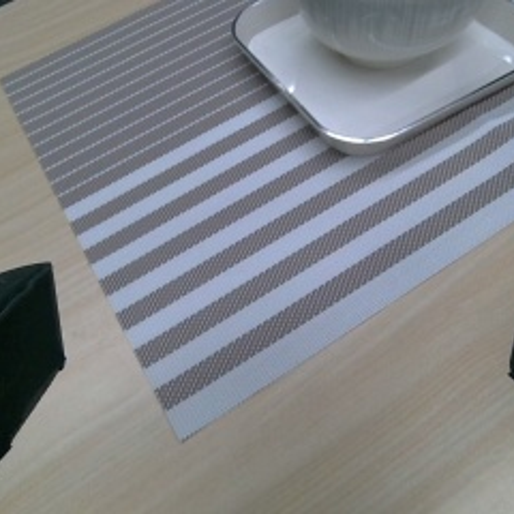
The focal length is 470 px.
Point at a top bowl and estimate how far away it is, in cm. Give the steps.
Location: (382, 33)
Endpoints: (313, 33), (459, 33)
Apparent span = 459 - 313 = 146 px
Real span ≈ 7.7 cm
Distance = focal length * real span / apparent span = 470 * 7.7 / 146 = 24.8 cm
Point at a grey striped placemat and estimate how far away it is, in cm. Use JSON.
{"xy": [258, 236], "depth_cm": 24.3}
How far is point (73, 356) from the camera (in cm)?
22.3
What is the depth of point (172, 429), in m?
0.20
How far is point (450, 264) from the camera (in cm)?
22.0
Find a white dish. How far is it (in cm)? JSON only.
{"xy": [369, 106], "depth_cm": 27.6}
